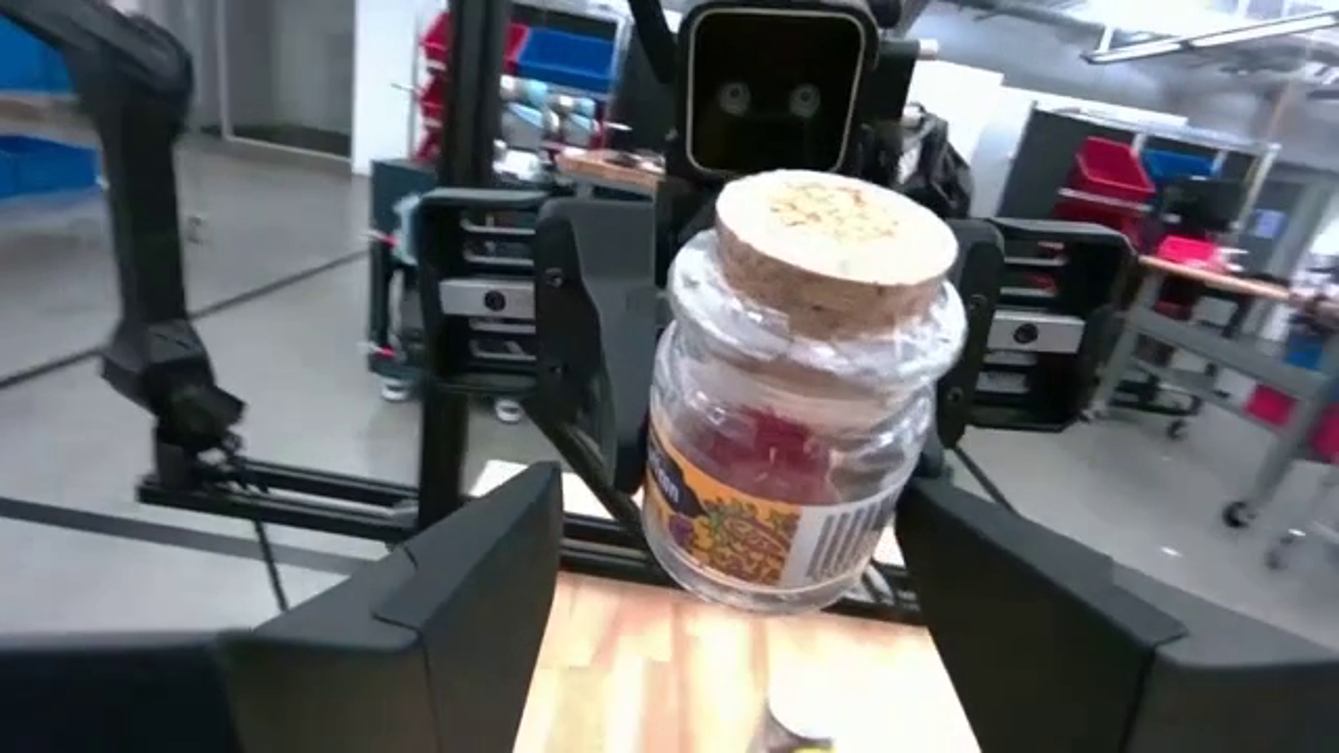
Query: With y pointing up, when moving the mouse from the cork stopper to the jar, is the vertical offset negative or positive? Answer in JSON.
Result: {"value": "negative"}
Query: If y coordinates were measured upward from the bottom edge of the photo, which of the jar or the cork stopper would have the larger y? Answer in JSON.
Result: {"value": "the cork stopper"}
